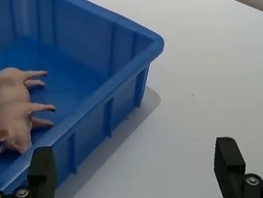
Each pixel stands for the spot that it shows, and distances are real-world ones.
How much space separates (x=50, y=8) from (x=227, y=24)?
0.785 ft

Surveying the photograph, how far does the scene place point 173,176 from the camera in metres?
0.326

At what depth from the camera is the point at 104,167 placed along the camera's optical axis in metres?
0.323

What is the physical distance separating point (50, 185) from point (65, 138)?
3.75 inches

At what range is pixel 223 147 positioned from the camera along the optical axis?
0.167m

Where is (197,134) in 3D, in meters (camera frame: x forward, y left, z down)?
(0.360, -0.060, 0.032)

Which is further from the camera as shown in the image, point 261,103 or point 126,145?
point 261,103

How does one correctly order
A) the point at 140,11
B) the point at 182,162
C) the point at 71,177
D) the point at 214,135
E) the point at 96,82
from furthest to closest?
the point at 140,11
the point at 96,82
the point at 214,135
the point at 182,162
the point at 71,177

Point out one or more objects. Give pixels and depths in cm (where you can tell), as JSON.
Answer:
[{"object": "box", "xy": [135, 55]}, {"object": "pig", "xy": [13, 114], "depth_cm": 31.3}]

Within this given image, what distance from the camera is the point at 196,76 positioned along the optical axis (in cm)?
42.0

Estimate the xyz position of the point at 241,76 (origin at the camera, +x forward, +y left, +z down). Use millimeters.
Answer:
(429, -123, -25)

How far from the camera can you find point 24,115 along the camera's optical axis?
31.5 cm

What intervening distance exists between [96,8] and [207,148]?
0.547ft

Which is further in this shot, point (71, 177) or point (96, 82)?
point (96, 82)

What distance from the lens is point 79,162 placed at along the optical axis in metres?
0.315

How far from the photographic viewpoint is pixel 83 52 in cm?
39.6

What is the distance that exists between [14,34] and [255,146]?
0.274 m

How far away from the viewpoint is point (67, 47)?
1.330 ft
